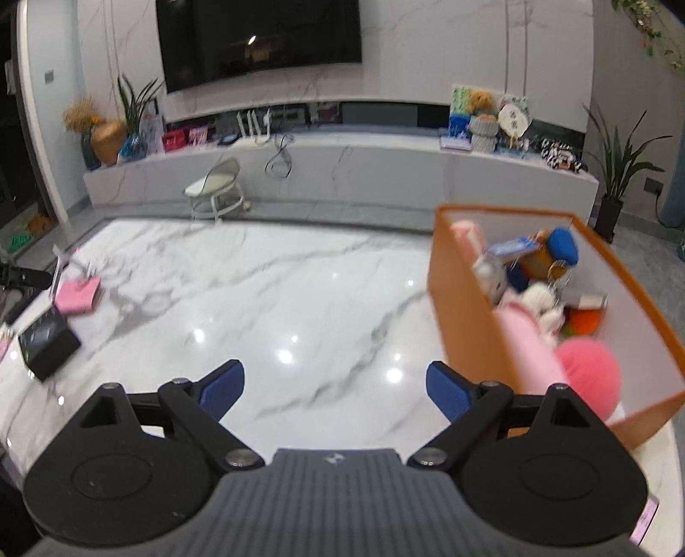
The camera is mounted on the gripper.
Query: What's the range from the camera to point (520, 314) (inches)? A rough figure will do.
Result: 10
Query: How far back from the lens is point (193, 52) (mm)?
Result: 1324
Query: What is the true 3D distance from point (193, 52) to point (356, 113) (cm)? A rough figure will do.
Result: 104
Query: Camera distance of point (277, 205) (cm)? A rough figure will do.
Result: 162
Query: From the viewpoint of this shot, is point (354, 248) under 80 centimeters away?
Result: Yep
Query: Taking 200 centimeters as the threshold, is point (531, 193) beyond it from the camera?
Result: Nope
